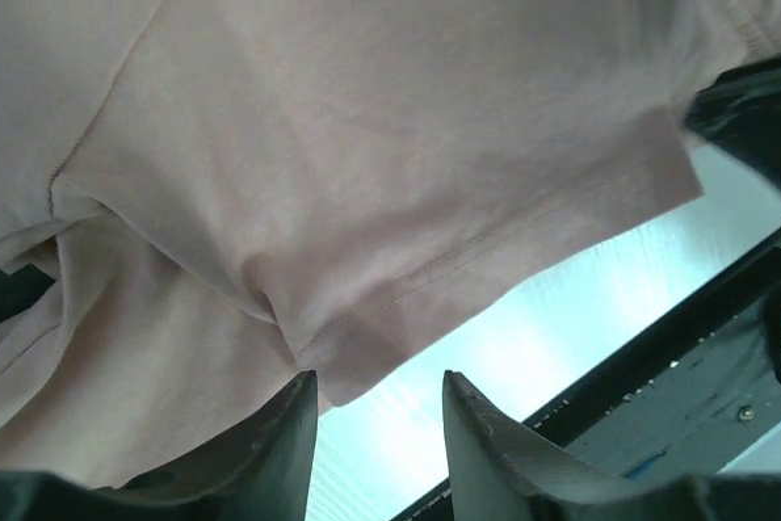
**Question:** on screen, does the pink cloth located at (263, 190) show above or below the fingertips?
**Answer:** Above

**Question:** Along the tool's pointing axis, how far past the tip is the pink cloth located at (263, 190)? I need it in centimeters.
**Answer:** Around 4.8 cm

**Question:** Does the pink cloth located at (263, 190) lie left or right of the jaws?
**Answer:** Left

